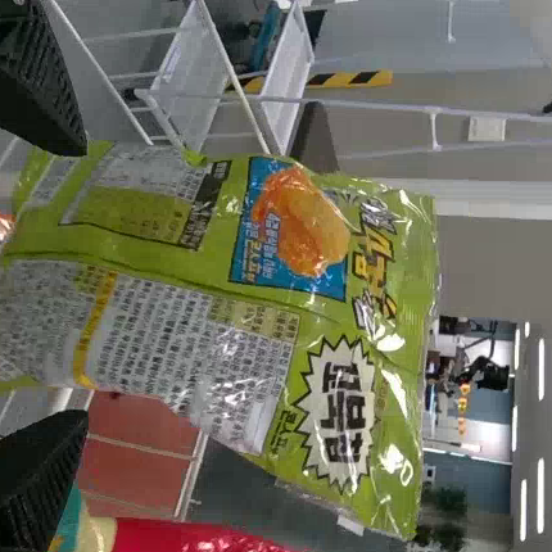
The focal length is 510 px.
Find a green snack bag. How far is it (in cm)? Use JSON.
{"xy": [167, 297], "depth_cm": 19.5}
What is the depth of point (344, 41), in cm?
217.2
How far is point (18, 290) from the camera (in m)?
0.204
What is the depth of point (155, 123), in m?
1.893
